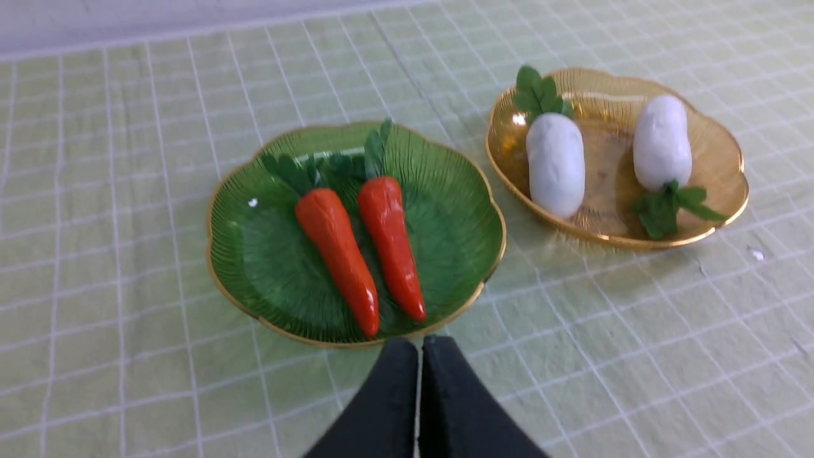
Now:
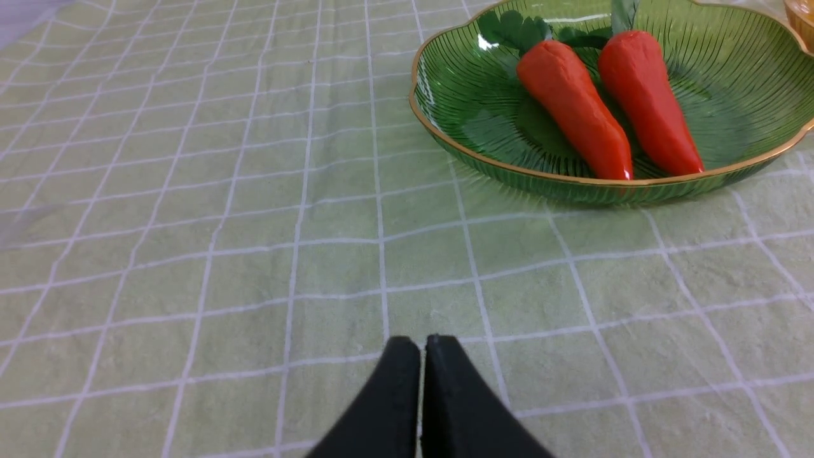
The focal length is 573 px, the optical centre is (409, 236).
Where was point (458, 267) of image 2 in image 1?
[258, 411]
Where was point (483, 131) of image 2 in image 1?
[272, 267]
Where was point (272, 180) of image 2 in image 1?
[89, 334]
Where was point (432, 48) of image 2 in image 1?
[223, 190]
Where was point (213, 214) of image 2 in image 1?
[39, 380]
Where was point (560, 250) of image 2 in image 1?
[331, 387]
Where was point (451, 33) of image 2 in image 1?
[239, 173]
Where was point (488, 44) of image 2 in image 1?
[272, 179]
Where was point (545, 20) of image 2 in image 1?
[315, 156]
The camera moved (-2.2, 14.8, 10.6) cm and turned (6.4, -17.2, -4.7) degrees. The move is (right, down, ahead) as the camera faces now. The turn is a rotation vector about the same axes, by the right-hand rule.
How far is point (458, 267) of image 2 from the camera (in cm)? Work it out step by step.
Same point in image 1: (258, 411)
Lens distortion: small
Without the rotation = (258, 411) rotated by (-6.4, 17.2, 4.7) degrees = (415, 470)
Shift in y = 470 - 267 = 203 px
Pixels from centre = 470 - 236 = 234 px
Depth = (focal length * move down - pixels from centre * move ahead) / shift = (573 * 14.8 - 234 * 10.6) / 203 = (8480.4 - 2480.4) / 203 = 6000 / 203 = 29.6 cm
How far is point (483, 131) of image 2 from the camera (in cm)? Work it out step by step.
Same point in image 1: (272, 267)
Lens distortion: small
Without the rotation = (272, 267) rotated by (-6.4, 17.2, 4.7) degrees = (441, 326)
Shift in y = 326 - 131 = 195 px
Pixels from centre = 326 - 236 = 90 px
Depth = (focal length * move down - pixels from centre * move ahead) / shift = (573 * 14.8 - 90 * 10.6) / 195 = (8480.4 - 954) / 195 = 7526.4 / 195 = 38.6 cm
